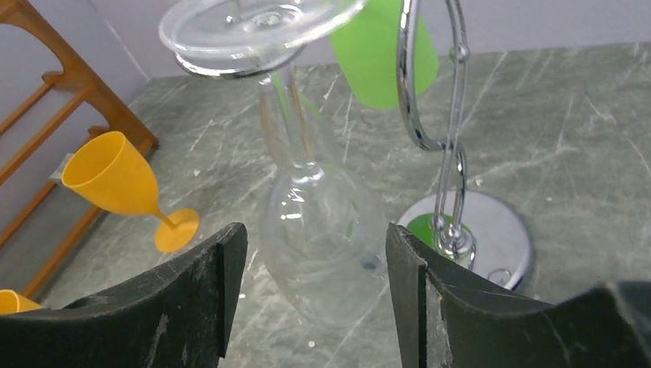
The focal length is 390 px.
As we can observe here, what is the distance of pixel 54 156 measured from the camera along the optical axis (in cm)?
74.2

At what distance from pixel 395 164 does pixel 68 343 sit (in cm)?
48.6

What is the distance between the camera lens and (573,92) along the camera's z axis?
1.620 feet

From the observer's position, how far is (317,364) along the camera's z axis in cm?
38.9

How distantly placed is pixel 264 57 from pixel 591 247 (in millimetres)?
389

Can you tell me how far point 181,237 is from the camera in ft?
1.84

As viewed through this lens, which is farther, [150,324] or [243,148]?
[243,148]

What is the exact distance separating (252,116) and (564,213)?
504mm

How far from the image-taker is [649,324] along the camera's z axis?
3.3cm

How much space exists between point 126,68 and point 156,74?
6.5 centimetres

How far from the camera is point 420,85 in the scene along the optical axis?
0.33m

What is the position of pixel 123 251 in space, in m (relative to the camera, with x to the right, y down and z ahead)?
(-0.306, 0.102, 0.585)

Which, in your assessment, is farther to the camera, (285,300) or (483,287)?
(285,300)

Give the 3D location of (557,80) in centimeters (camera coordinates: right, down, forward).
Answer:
(31.5, -14.1, 51.5)

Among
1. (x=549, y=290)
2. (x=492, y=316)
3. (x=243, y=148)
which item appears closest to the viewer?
(x=492, y=316)

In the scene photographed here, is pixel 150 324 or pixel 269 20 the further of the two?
pixel 269 20

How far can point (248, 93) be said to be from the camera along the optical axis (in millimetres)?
743

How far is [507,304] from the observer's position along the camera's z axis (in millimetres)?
70

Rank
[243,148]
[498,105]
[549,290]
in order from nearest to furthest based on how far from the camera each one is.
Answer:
[549,290]
[498,105]
[243,148]

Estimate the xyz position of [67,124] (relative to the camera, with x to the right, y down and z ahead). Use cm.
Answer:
(-50.4, -11.7, 75.5)

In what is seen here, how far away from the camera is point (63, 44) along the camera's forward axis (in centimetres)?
56.6

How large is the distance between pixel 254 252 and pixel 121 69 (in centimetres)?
64.0

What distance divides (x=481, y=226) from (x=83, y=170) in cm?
47.0
